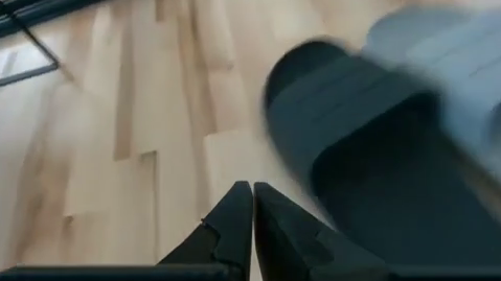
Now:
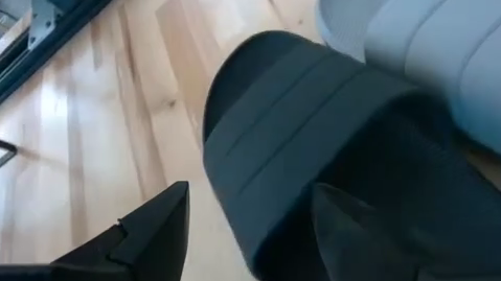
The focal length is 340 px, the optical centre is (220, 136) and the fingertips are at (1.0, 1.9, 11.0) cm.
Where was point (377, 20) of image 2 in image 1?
[412, 50]
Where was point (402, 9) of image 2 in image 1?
[429, 50]
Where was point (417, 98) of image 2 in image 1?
[426, 99]
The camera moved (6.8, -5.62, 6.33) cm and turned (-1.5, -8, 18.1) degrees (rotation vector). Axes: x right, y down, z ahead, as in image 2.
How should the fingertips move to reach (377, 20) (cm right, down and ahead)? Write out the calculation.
Match in image 1: (412, 50)
Lens distortion: small
With the camera's turn undone = (412, 50) rotated by (1.5, 8, -18.1) degrees = (439, -37)
Disparity in x = 439 - 377 = 62 px
Pixels from centre = 439 - 220 = 219 px
Depth = (focal length × move right - pixels from centre × move ahead) / disparity = (340 × 6.8 - 219 × 6.33) / 62 = (2312 - 1386.27) / 62 = 925.73 / 62 = 14.9 cm
Right of the camera = (x - centre x) × depth / focal length = (377 - 220) × 14.9 / 340 = 6.9 cm
Down from the camera = (y - centre y) × depth / focal length = (20 - 136) × 14.9 / 340 = -5.1 cm
From the fingertips = (right, down, depth) - fingertips = (6.9, -5.1, 14.9) - (1.0, 1.9, 11.0) = (5.9, -7.0, 3.9) cm
Would the fingertips close on that exact spot? no
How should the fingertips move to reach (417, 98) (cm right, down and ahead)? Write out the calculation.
Match in image 1: (426, 99)
Lens distortion: small
With the camera's turn undone = (426, 99) rotated by (1.5, 8, -18.1) degrees = (472, 9)
Disparity in y = 9 - 98 = -89 px
Pixels from centre = 9 - 136 = -127 px
Depth = (focal length × move down - pixels from centre × move ahead) / disparity = (340 × (-5.62) - (-127) × 6.33) / (-89) = (-1910.8 - (-803.91)) / (-89) = -1106.89 / (-89) = 12.4 cm
Right of the camera = (x - centre x) × depth / focal length = (417 - 220) × 12.4 / 340 = 7.2 cm
Down from the camera = (y - centre y) × depth / focal length = (98 - 136) × 12.4 / 340 = -1.4 cm
From the fingertips = (right, down, depth) - fingertips = (7.2, -1.4, 12.4) - (1.0, 1.9, 11.0) = (6.2, -3.3, 1.4) cm
Would the fingertips close on that exact spot? no
